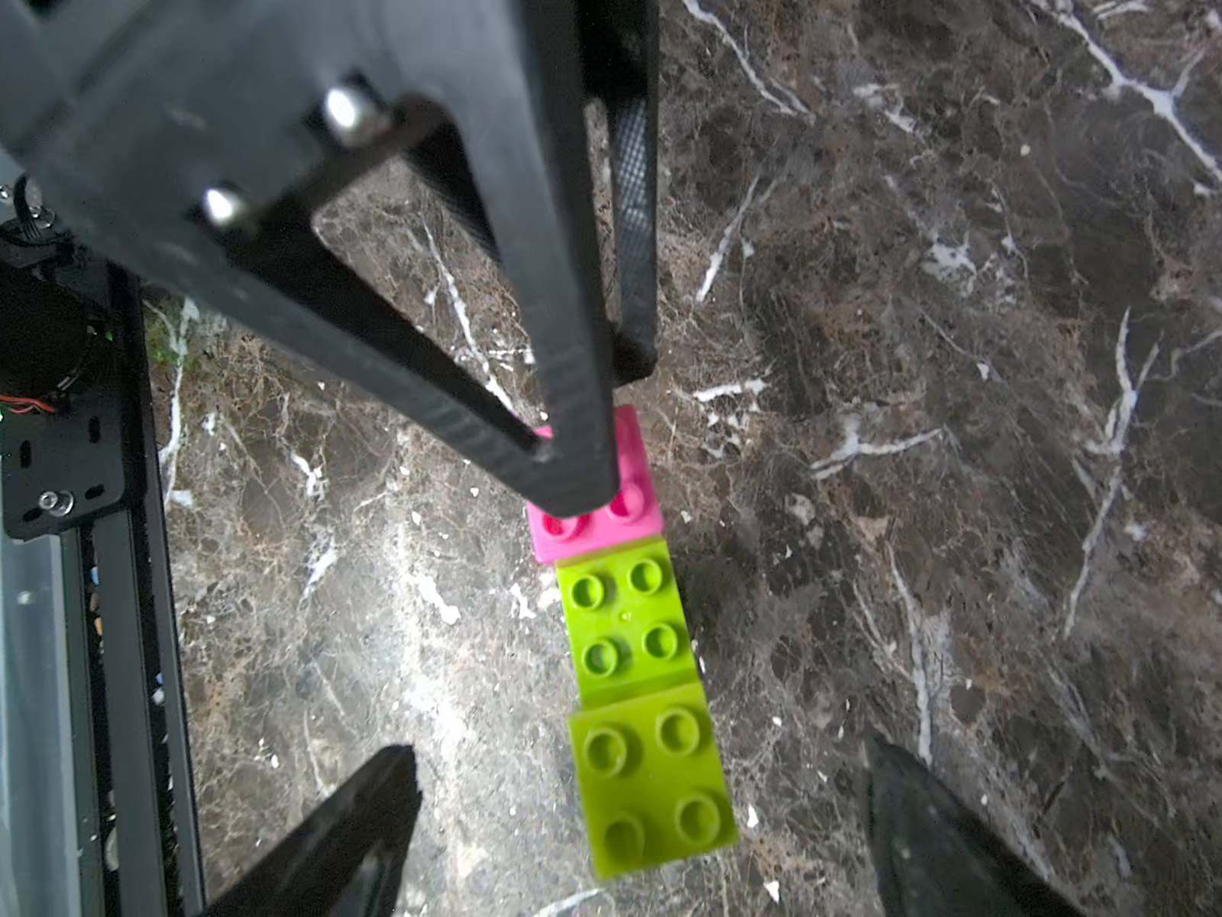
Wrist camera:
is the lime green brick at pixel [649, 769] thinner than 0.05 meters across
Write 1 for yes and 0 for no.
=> 1
